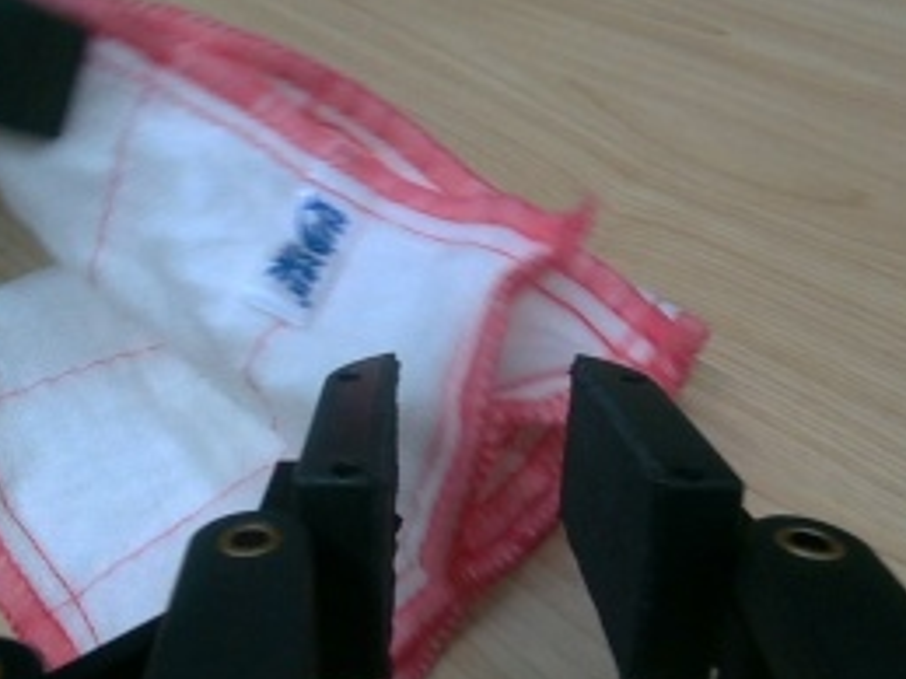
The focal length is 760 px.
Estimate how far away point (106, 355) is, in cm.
17.1
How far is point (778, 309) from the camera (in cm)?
18.5
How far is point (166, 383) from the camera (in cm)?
16.8
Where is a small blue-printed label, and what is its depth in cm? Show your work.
Position in the image: (302, 257)
Edges: (279, 311), (331, 208)
Size in the image = √((331 - 279)² + (311 - 208)²) = 115 px
Real size ≈ 2.2 cm
Distance from the camera = focal length × real size / size in the image = 760 × 2.2 / 115 = 14.5 cm
